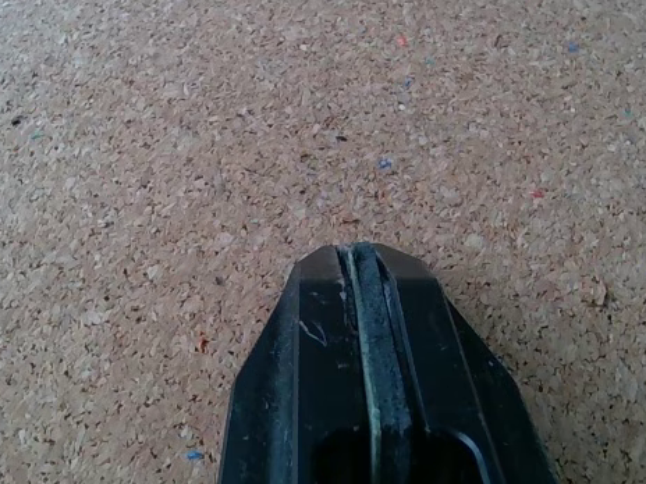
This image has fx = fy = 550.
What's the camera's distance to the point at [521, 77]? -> 5.1in
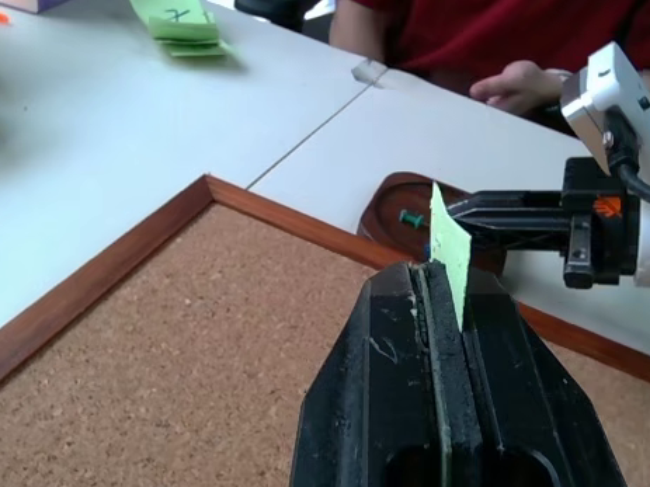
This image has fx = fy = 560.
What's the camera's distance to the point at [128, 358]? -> 8.5in
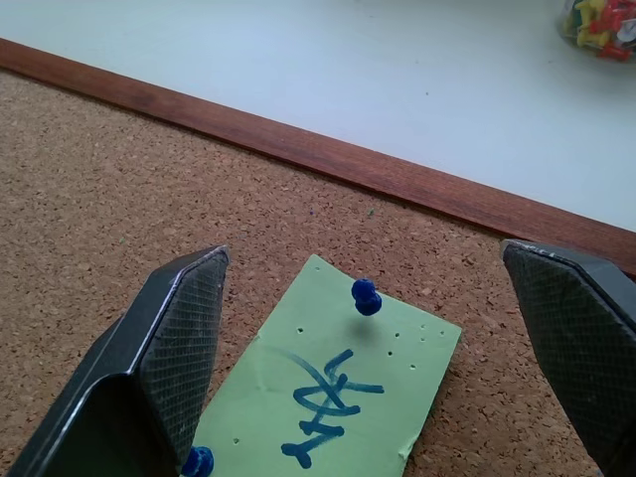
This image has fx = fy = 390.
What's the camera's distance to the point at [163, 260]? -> 5.4in
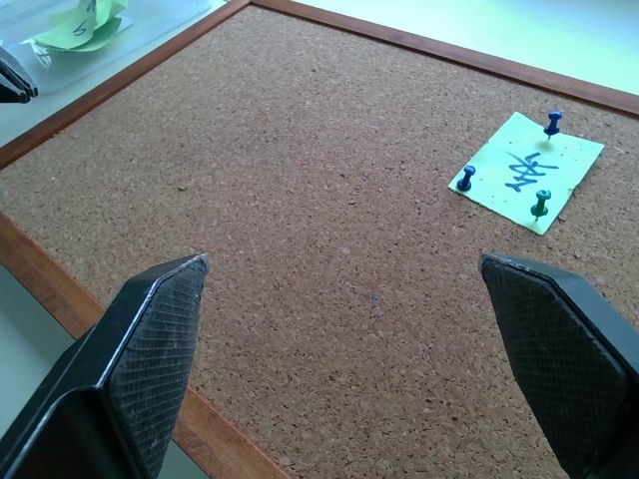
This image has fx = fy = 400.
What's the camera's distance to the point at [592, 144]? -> 8.6in
